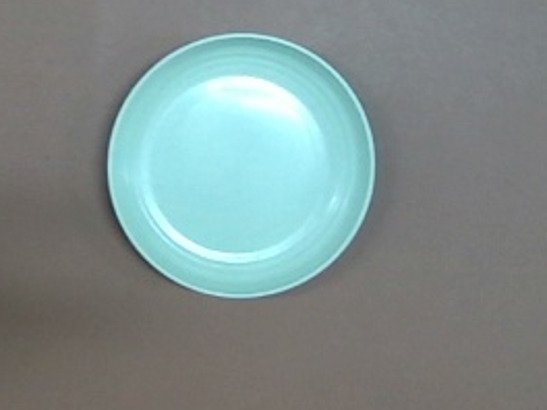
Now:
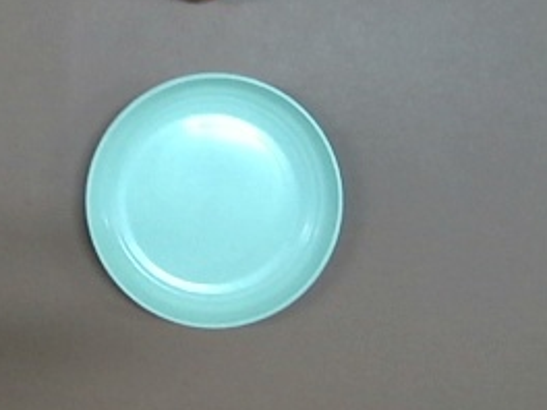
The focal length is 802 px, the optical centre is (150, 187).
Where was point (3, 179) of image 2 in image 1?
[22, 130]
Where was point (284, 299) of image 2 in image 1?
[307, 273]
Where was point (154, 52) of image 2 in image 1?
[188, 8]
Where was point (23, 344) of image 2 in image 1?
[33, 303]
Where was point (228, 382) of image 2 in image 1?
[242, 354]
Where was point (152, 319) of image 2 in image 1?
[167, 286]
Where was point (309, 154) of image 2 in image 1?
[343, 124]
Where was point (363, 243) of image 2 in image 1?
[391, 220]
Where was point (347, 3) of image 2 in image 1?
out of view
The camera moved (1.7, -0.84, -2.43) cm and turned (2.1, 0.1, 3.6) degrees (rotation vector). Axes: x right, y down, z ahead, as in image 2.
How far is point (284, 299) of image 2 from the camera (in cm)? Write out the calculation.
In image 1: (307, 273)
Lens distortion: small
With the camera's turn undone = (307, 273) rotated by (-2.1, -0.1, -3.6) degrees = (312, 293)
Shift in x = 312 - 284 = 28 px
Pixels from centre = 312 - 150 = 162 px
Depth = (focal length · move right - pixels from centre · move ahead) / shift = (802 · 1.7 - 162 · (-2.43)) / 28 = (1363.4 - (-393.66)) / 28 = 1757.06 / 28 = 62.8 cm
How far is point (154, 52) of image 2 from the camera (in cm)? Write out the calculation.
In image 1: (188, 8)
Lens distortion: small
With the camera's turn undone = (188, 8) rotated by (-2.1, -0.1, -3.6) degrees = (176, 37)
Shift in x = 176 - 154 = 22 px
Pixels from centre = 176 - 150 = 26 px
Depth = (focal length · move right - pixels from centre · move ahead) / shift = (802 · 1.7 - 26 · (-2.43)) / 22 = (1363.4 - (-63.18)) / 22 = 1426.58 / 22 = 64.8 cm
